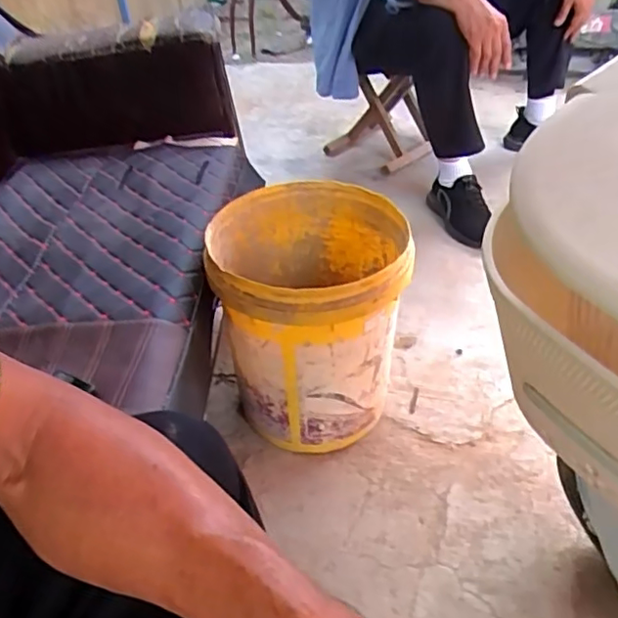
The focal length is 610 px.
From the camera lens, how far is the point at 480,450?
1.030 m

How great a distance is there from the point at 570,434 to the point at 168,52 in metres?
1.100

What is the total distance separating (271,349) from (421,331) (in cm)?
48.3

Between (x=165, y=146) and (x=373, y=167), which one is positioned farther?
(x=373, y=167)

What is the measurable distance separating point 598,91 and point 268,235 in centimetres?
75.7

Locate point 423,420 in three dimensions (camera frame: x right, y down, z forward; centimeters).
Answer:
(20.4, 19.9, 107.7)

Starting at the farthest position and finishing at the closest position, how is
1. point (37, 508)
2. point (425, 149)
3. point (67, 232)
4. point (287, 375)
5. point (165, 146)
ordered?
point (425, 149), point (165, 146), point (67, 232), point (287, 375), point (37, 508)

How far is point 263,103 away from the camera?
228.4 cm

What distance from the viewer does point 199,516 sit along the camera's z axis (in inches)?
13.07

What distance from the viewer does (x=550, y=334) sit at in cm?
31.6

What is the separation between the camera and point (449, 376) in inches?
45.74

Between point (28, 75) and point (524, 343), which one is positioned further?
point (28, 75)

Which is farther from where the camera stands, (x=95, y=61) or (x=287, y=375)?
(x=95, y=61)

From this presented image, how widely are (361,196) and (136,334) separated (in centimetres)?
42.8

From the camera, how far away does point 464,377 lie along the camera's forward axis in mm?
1154

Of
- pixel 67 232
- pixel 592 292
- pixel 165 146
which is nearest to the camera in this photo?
pixel 592 292

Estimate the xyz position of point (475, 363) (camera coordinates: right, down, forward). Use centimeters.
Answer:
(32.6, 10.6, 118.5)

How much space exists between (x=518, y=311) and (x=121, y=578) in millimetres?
262

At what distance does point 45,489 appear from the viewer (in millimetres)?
340

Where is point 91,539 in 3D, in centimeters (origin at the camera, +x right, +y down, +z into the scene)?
(-11.9, 12.5, 33.1)

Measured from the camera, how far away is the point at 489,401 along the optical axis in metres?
1.106

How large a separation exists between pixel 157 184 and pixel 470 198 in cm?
73.6

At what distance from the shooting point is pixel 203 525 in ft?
1.078
